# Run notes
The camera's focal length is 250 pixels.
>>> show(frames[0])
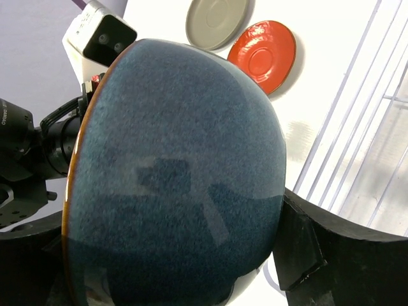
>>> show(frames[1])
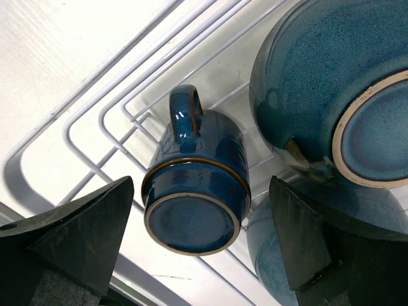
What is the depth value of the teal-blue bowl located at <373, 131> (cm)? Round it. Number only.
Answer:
11
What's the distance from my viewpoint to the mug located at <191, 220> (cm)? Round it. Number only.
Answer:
13
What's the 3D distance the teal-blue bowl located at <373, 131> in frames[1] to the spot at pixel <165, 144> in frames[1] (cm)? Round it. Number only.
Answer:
11
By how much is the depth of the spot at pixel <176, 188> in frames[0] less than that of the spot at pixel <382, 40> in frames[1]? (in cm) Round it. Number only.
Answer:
3
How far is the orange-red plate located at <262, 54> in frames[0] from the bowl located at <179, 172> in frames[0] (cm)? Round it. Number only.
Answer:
36
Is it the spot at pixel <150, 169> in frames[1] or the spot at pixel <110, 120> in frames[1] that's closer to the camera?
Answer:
spot at pixel <150, 169> in frames[1]
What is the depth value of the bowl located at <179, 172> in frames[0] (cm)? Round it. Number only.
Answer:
7
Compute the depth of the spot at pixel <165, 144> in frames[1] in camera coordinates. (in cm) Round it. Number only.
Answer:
15
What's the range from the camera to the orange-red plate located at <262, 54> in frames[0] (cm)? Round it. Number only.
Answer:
38
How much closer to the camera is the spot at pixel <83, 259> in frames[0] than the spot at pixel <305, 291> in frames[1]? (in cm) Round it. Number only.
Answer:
3
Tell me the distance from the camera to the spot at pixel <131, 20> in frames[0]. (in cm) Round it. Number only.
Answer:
67
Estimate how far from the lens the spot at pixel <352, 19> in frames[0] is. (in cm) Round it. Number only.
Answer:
32
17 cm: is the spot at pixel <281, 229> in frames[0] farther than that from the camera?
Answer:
no
